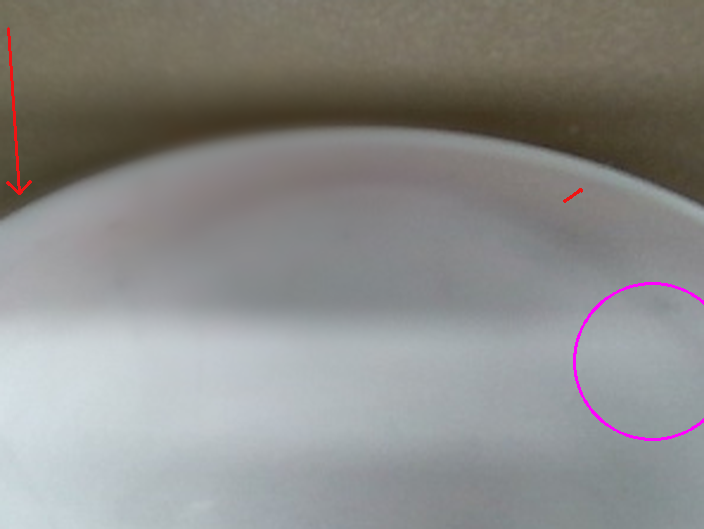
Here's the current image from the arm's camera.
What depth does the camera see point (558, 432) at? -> The camera is 13.1 centimetres from point (558, 432).
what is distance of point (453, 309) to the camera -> The depth is 12.8 centimetres.
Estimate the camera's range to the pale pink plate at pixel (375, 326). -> It's roughly 12.9 centimetres from the lens.
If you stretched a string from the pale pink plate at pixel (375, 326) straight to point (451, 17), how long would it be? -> Roughly 4.2 centimetres.
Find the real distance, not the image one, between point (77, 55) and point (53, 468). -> About 6.0 centimetres apart.
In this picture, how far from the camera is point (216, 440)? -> 13.4 centimetres from the camera.
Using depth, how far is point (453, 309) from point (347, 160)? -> Just about 2.7 centimetres.
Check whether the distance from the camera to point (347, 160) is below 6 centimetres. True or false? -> False.
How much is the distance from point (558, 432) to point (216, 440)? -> It comes to 5.0 centimetres.
